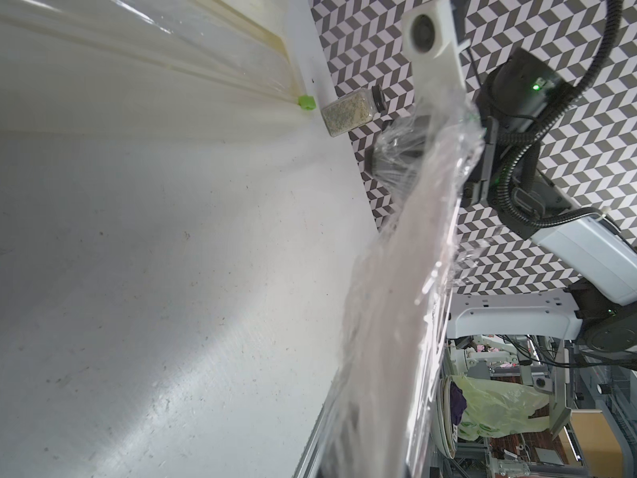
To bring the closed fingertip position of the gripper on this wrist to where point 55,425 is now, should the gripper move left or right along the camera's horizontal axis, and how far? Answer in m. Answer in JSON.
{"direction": "left", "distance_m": 0.140}

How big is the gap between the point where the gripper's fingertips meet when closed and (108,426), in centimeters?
15.3

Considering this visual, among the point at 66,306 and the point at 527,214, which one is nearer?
the point at 66,306

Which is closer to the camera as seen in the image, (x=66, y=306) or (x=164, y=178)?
(x=66, y=306)

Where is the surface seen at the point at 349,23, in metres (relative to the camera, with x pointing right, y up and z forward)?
(0.073, 0.461, 0.619)

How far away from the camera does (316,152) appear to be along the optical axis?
48.8cm

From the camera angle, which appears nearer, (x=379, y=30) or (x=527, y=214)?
(x=527, y=214)

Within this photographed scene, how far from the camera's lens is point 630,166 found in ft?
1.659

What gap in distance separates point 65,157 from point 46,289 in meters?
0.074

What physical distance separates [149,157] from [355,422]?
0.229 meters

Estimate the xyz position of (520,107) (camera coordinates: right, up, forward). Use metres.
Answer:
(0.188, 0.114, 0.239)

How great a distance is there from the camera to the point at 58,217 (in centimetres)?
16.2

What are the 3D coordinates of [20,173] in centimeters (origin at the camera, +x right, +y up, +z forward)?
(-15.7, 3.2, 15.2)

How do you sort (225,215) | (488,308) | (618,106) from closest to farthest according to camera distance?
(225,215) → (488,308) → (618,106)

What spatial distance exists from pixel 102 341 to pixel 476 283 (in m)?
0.811

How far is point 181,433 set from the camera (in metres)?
0.193

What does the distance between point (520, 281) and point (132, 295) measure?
83.7 centimetres

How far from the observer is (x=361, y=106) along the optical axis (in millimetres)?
482

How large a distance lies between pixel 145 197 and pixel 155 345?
0.329 feet

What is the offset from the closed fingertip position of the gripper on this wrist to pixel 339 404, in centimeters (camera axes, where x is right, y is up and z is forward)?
(-0.1, 1.4, -2.8)

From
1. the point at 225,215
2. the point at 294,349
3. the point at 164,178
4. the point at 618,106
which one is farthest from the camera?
the point at 618,106

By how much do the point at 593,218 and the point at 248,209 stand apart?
0.384 metres

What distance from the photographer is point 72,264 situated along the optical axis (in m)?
0.163

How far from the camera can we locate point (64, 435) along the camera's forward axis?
0.144 m

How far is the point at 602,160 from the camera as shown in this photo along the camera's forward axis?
521mm

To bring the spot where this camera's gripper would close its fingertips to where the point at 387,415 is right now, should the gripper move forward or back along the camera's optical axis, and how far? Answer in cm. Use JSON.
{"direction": "back", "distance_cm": 3.5}

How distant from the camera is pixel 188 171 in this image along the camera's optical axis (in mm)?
242
